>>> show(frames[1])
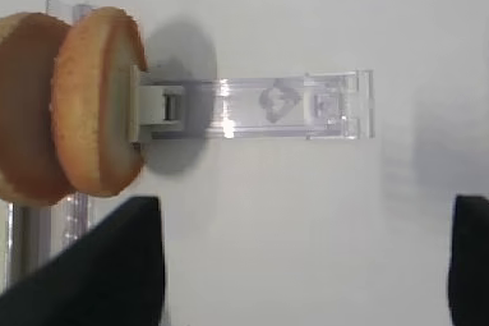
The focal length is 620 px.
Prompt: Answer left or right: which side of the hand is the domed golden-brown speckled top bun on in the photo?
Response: left

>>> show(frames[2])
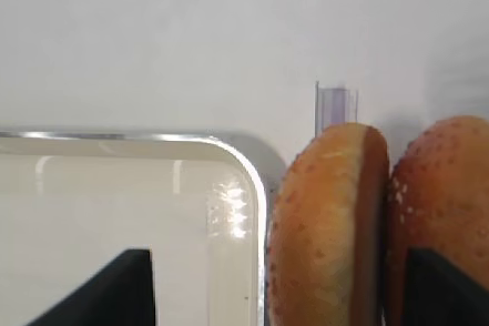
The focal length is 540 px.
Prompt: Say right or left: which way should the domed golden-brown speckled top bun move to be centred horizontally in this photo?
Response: left

